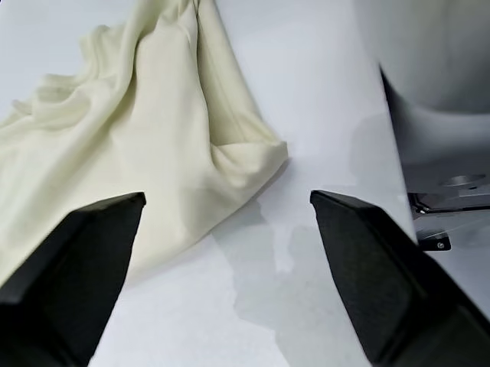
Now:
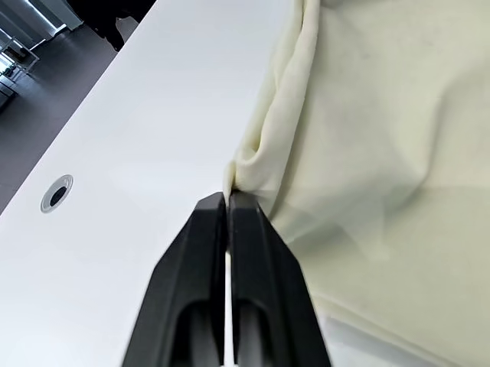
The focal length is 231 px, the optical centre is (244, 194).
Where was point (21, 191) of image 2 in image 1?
out of view
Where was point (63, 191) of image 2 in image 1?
out of view
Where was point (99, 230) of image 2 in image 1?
out of view
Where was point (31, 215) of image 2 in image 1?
out of view
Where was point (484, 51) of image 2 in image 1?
[171, 49]
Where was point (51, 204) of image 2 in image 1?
out of view
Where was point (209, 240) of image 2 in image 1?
on the gripper
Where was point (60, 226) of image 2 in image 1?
out of view
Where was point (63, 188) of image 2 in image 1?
out of view
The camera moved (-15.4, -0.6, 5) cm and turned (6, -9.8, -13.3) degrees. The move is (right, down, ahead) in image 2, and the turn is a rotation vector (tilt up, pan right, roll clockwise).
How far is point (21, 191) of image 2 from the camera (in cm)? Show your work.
Same point in image 1: out of view, so can't triangulate
Depth by eye ≈ 40.5 cm
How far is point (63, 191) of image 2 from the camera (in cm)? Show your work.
Same point in image 1: out of view, so can't triangulate
Depth by eye ≈ 34.0 cm
